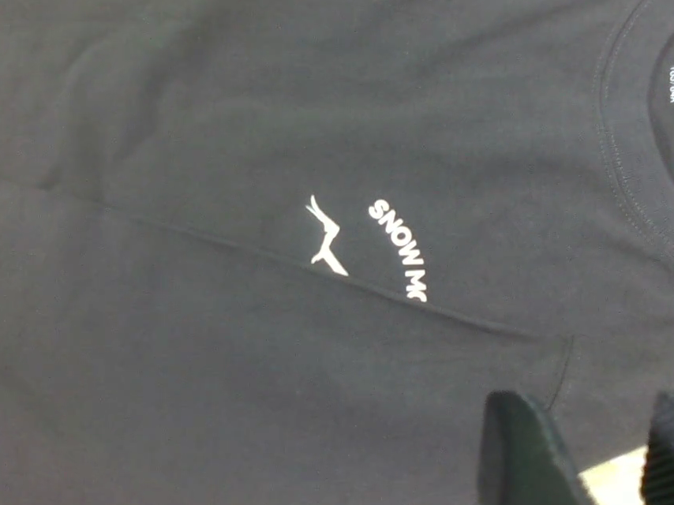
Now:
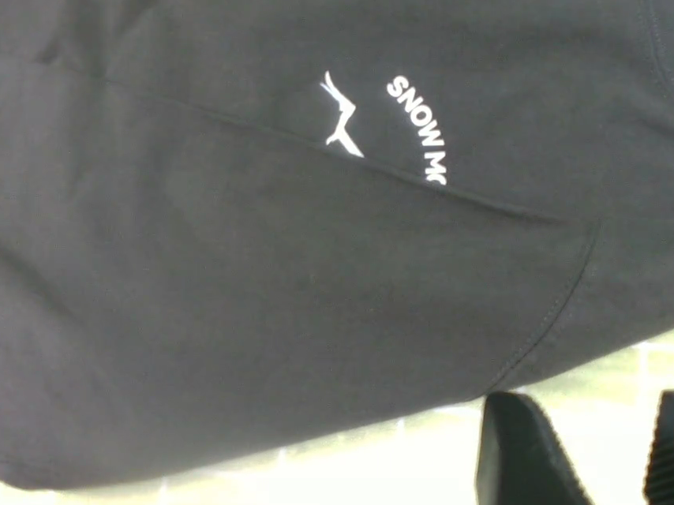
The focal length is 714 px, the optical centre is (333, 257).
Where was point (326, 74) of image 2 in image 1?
[311, 198]
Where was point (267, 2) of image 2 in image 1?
[257, 133]
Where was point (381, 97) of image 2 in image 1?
[363, 219]
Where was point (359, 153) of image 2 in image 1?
[343, 271]
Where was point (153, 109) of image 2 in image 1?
[148, 231]
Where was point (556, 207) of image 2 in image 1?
[531, 324]
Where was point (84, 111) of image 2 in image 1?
[82, 234]
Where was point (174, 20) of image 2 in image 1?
[169, 149]
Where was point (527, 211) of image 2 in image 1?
[504, 328]
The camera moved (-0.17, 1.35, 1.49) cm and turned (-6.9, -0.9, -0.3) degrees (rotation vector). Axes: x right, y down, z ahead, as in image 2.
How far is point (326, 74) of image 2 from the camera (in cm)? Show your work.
In image 1: (311, 198)
Lens distortion: small
Corrected for the turn = (311, 198) rotated by (6.9, 0.9, 0.3) degrees = (322, 110)
Disparity in y = 110 - 74 = 36 px
Pixels from centre = 110 - 257 = -147 px
Depth = (focal length * move down - pixels from centre * move ahead) / disparity = (714 * 1.35 - (-147) * 1.49) / 36 = (963.9 - (-219.03)) / 36 = 1182.93 / 36 = 32.9 cm
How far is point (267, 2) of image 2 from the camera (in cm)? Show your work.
In image 1: (257, 133)
Lens distortion: small
Corrected for the turn = (257, 133) rotated by (6.9, 0.9, 0.3) degrees = (267, 42)
Disparity in y = 42 - 2 = 40 px
Pixels from centre = 42 - 257 = -215 px
Depth = (focal length * move down - pixels from centre * move ahead) / disparity = (714 * 1.35 - (-215) * 1.49) / 40 = (963.9 - (-320.35)) / 40 = 1284.25 / 40 = 32.1 cm
